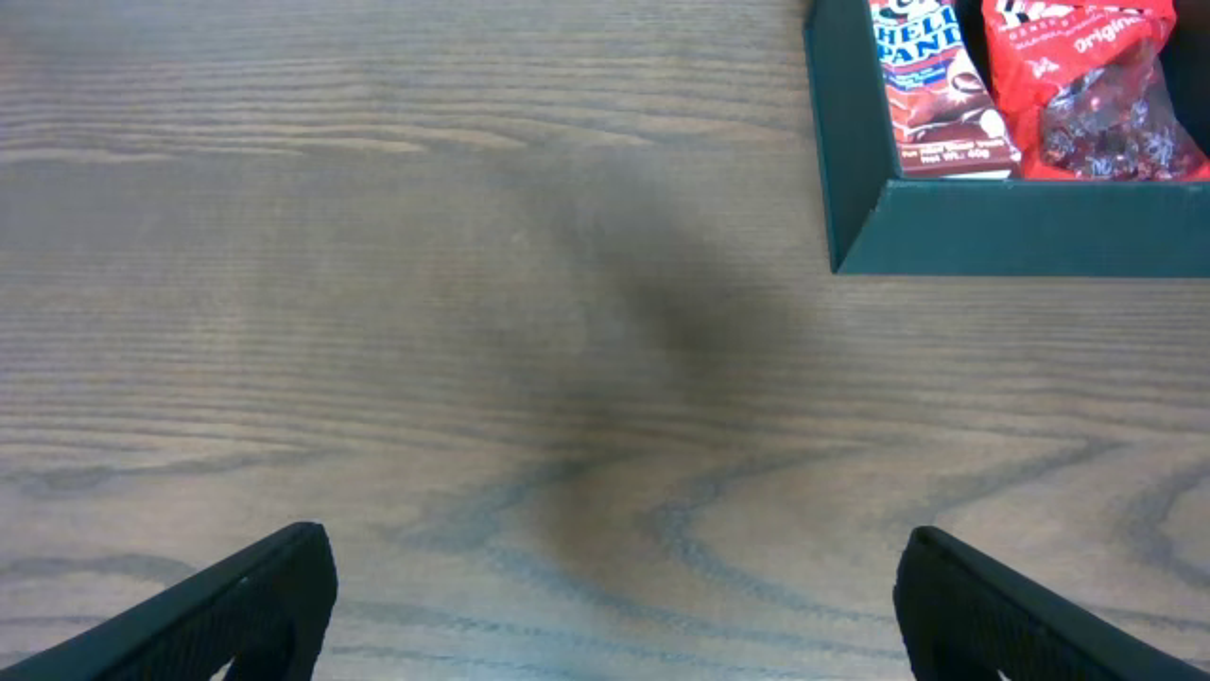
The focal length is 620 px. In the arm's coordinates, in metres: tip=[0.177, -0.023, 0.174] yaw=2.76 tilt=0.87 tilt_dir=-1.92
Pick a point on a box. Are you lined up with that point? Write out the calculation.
Box: at (910, 226)
Spot straight below the gripper: (622, 592)
Error right in the image ≈ 0.129 m
Error up in the image ≈ 0.151 m
Image right, in the arm's axes = (cos(yaw), sin(yaw)) = (cos(2.76), sin(2.76)) = (-0.928, 0.372)
Image up, in the arm's axes = (-sin(yaw), cos(yaw)) = (-0.372, -0.928)
Move = error right * image right + error up * image up = 0.129 * (-0.928, 0.372) + 0.151 * (-0.372, -0.928) = (-0.176, -0.092) m
Target = tip + move = (0.177, -0.023) + (-0.176, -0.092) = (0.001, -0.115) m
Length of the move = sqrt((-0.176)^2 + (-0.092)^2) = 0.199 m
Lined up (within 0.02 m)? 0.199 >= 0.02, so no
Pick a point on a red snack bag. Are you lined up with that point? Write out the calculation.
Red snack bag: at (1078, 76)
Spot straight below the gripper: (622, 592)
Error right in the image ≈ 0.235 m
Error up in the image ≈ 0.244 m
Image right, in the arm's axes = (cos(yaw), sin(yaw)) = (cos(2.76), sin(2.76)) = (-0.928, 0.372)
Image up, in the arm's axes = (-sin(yaw), cos(yaw)) = (-0.372, -0.928)
Move = error right * image right + error up * image up = 0.235 * (-0.928, 0.372) + 0.244 * (-0.372, -0.928) = (-0.309, -0.139) m
Target = tip + move = (0.177, -0.023) + (-0.309, -0.139) = (-0.132, -0.162) m
Length of the move = sqrt((-0.309)^2 + (-0.139)^2) = 0.339 m
Lined up (within 0.02 m)? 0.339 >= 0.02, so no
